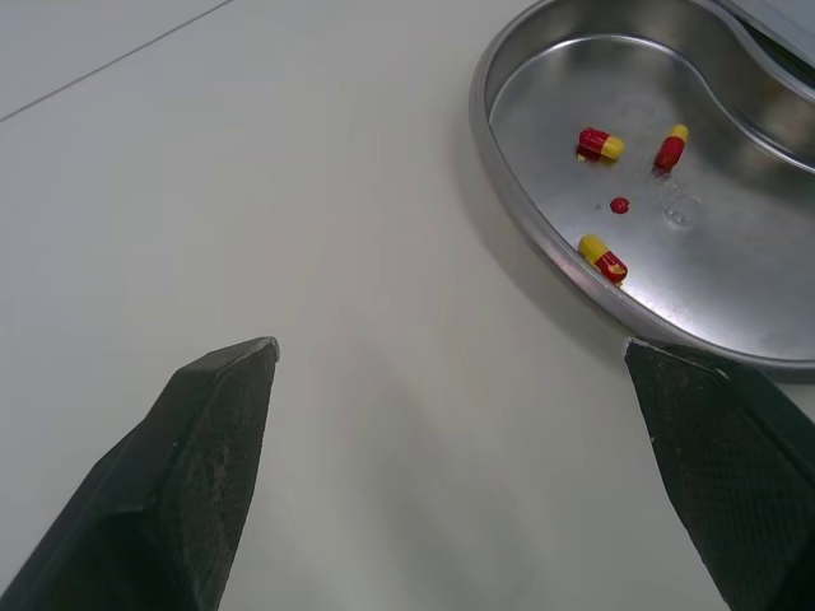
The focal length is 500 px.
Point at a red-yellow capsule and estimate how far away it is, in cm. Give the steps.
Location: (592, 248)
Opposite edges: (582, 238), (622, 279)
Apparent size = sqrt((622 - 582)^2 + (279 - 238)^2) = 57 px
Physical size: about 2.0 cm
Depth = focal length * physical size / apparent size = 500 * 2.0 / 57 = 17.5 cm
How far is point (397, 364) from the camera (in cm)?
17.0
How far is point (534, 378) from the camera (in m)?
0.164
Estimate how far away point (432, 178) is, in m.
0.202
